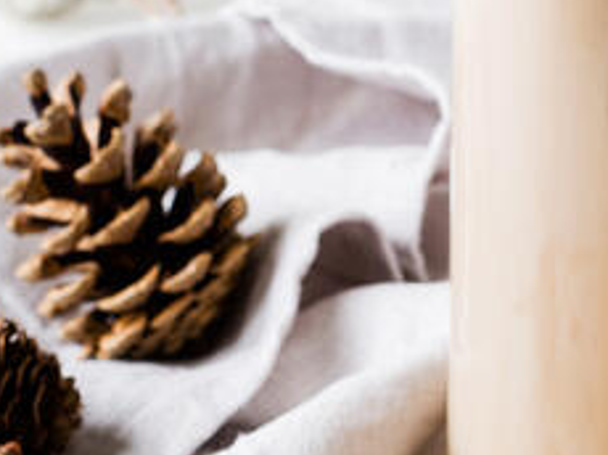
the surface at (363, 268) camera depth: 86.6 centimeters
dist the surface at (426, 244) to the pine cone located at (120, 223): 8.3 centimeters
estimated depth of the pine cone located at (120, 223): 83.4 centimeters
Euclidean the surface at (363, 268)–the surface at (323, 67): 9.3 centimeters
